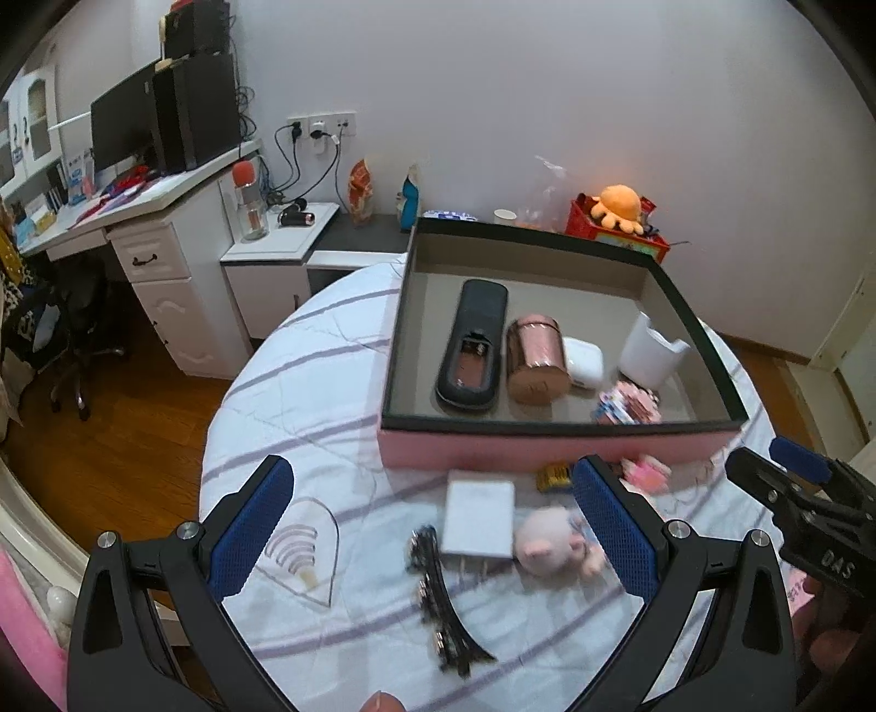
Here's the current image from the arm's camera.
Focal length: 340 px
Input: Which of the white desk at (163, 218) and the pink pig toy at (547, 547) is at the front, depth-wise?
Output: pink pig toy
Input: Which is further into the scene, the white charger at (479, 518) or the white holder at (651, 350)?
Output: white holder
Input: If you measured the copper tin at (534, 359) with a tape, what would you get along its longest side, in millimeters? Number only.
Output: 67
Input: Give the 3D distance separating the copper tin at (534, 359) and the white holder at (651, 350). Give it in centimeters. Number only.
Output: 11.3
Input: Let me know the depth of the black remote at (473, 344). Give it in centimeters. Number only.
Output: 26.4
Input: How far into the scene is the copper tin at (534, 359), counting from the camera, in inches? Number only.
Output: 8.6
